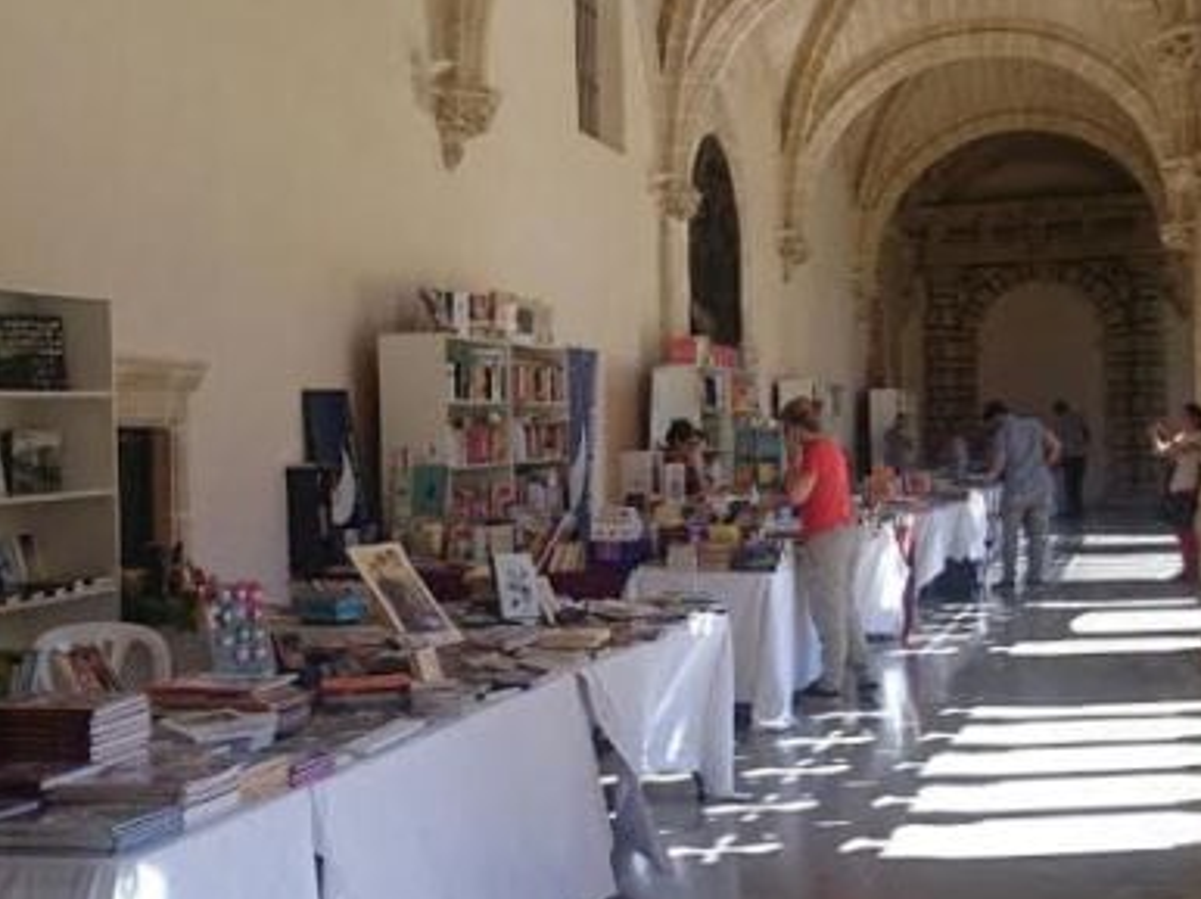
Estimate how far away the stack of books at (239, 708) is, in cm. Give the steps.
Opposite edges: (150, 705), (312, 705)
Actual span ~ 37.1 cm
Span in the image = 312 - 150 = 162 px
Focal length ~ 1800 px
Distance = focal length * actual span / span in the image = 1800 * 37.1 / 162 = 412.2 cm
